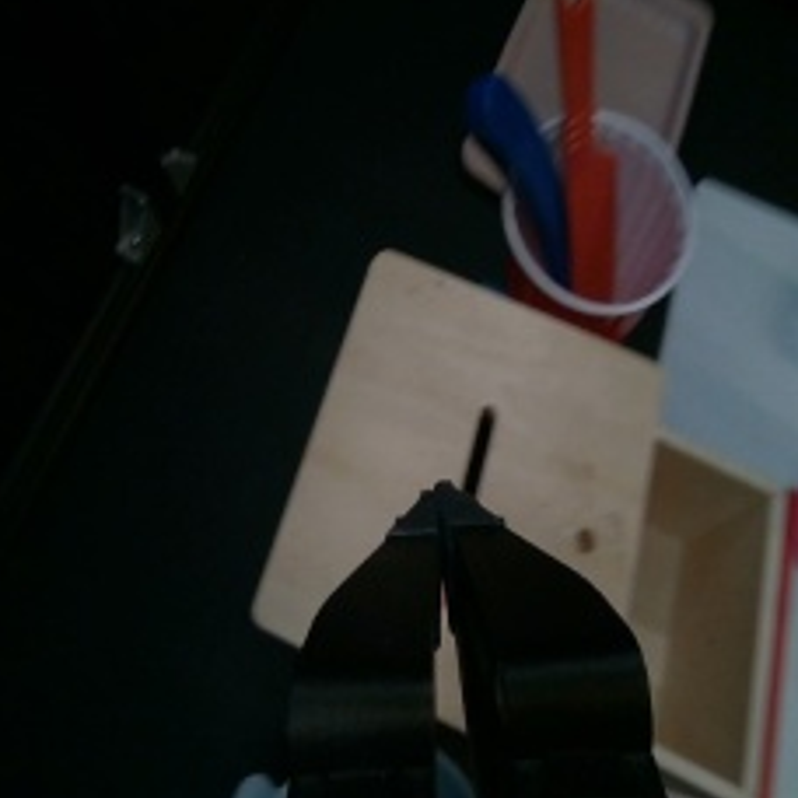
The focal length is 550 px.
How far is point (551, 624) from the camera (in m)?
0.08
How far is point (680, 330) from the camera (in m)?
0.38
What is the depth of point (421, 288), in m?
0.27
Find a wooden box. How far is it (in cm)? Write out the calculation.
Position in the image: (404, 365)
Endpoints: (311, 435), (771, 603)
Size in pixels = sqrt((771 - 311)**2 + (603 - 435)**2) = 490 px
Physical size ~ 22.2 cm
Depth = focal length * physical size / size in pixels = 550 * 22.2 / 490 = 24.9 cm
